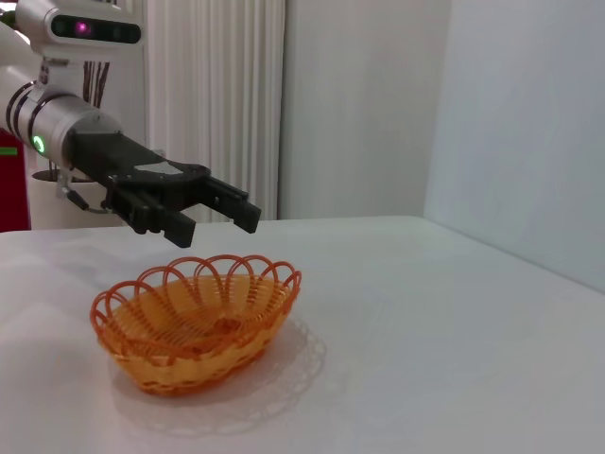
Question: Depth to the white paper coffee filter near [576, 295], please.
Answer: Not in the image.

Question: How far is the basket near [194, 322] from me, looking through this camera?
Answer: 43.9 centimeters.

